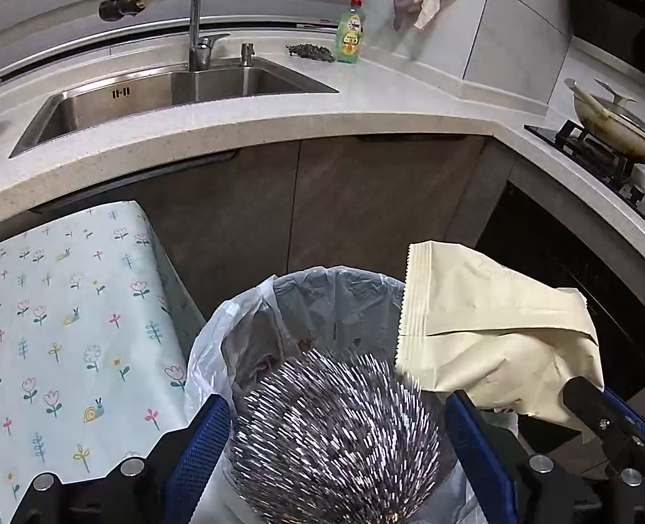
Depth check: is the spot at pixel (453, 212) in front of the spot at pixel (588, 203) from the camera's point of view?
A. No
B. Yes
A
Say the depth of the spot at pixel (272, 245).
A. 62.8 cm
B. 39.1 cm
A
How far away does the spot at pixel (252, 326) sit from the point where this was shot?
A. 46.7 cm
B. 15.0 cm
C. 26.5 cm
D. 8.5 cm
C
